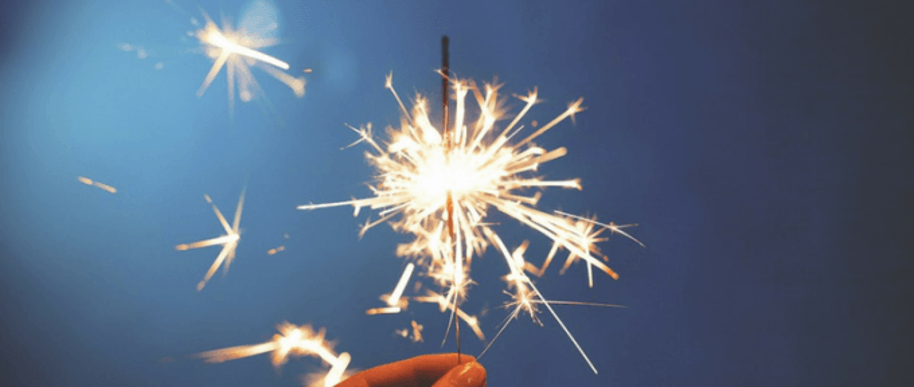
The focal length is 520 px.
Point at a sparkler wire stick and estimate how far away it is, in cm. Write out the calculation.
Pixel: (446, 151)
Endpoints: (444, 35), (457, 363)
Span in pixels = sqrt((457 - 444)^2 + (363 - 35)^2) = 328 px
Actual span ≈ 14.0 cm
Distance = focal length * actual span / span in pixels = 520 * 14.0 / 328 = 22.2 cm
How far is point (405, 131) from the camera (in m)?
0.24
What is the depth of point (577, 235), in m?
0.24
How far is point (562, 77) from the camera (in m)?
0.24
